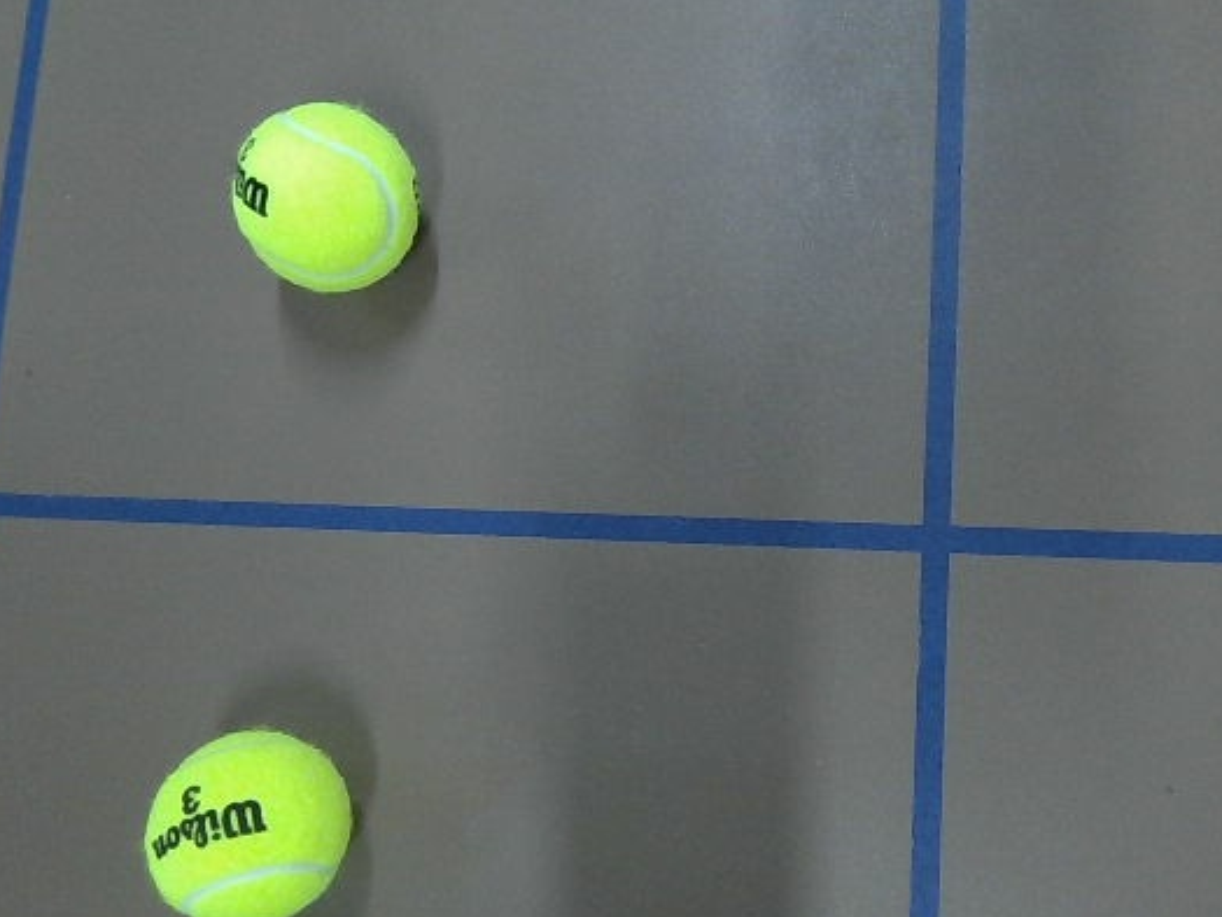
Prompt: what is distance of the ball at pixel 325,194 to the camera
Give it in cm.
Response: 38.1

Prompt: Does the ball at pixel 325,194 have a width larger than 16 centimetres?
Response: no

